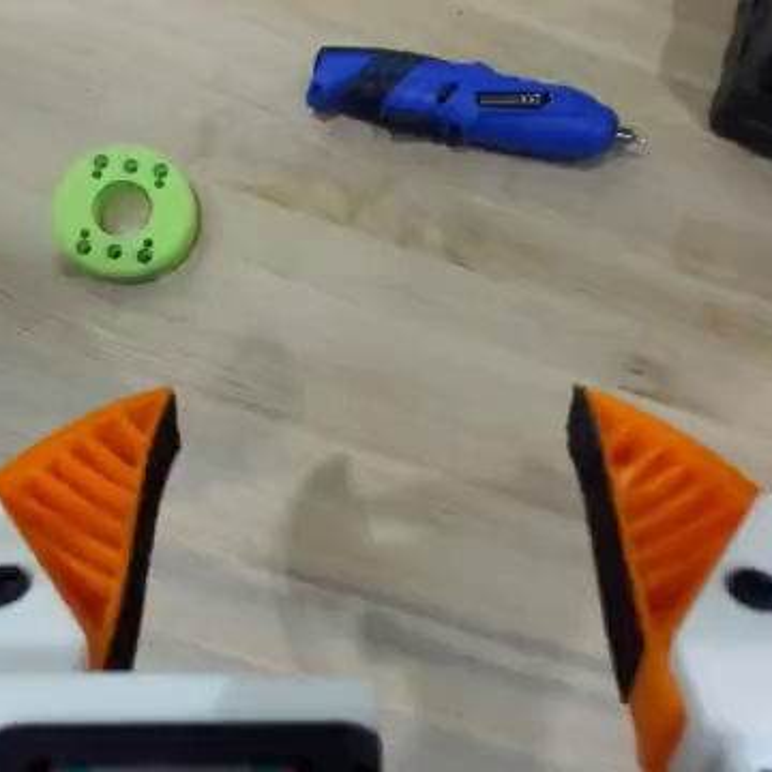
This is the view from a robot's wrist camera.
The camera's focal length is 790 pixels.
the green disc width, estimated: 8.9 cm
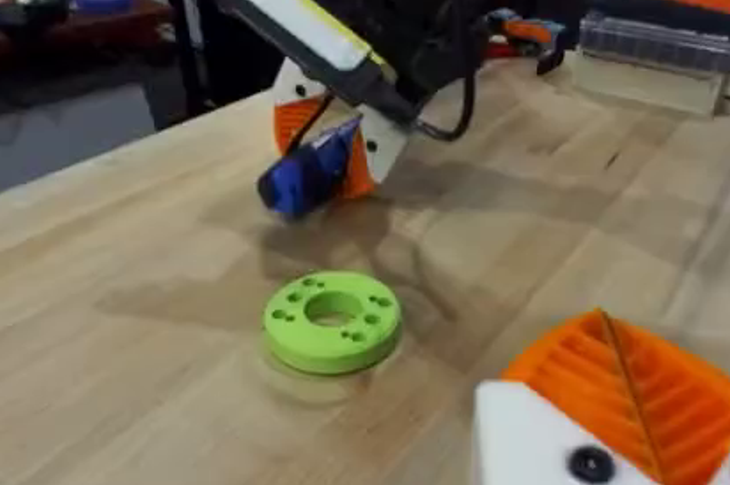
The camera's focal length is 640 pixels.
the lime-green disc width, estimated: 8.8 cm
